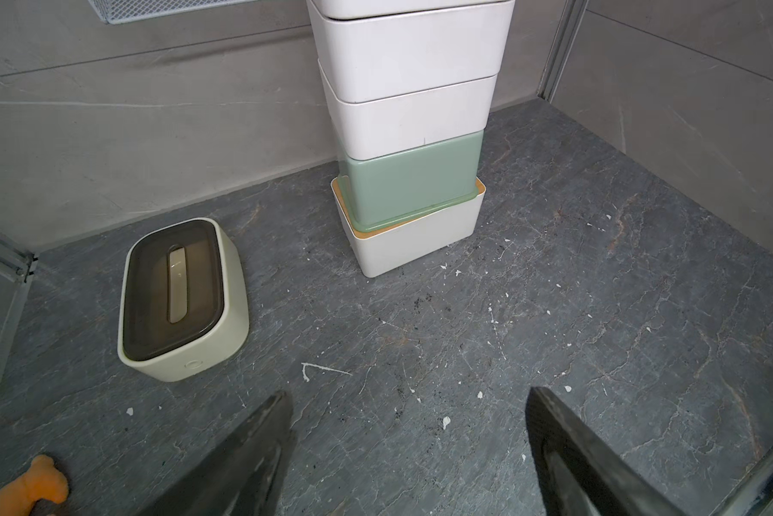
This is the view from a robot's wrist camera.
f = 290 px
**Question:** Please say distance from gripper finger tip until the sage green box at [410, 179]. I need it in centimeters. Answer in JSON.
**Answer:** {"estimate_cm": 29.2}

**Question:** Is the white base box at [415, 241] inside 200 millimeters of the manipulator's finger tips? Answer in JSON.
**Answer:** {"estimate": false}

